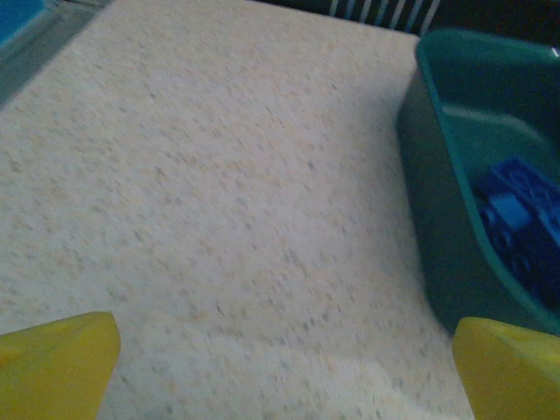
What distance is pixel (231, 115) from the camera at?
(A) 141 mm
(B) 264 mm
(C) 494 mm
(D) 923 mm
(B) 264 mm

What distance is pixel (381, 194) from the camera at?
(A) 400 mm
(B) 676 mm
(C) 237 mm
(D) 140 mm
(C) 237 mm

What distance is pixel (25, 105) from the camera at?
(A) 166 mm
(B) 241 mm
(B) 241 mm

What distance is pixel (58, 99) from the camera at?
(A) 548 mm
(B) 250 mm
(B) 250 mm

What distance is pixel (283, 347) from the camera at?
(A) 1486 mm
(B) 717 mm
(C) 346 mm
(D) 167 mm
(D) 167 mm

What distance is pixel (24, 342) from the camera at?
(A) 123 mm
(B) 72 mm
(B) 72 mm

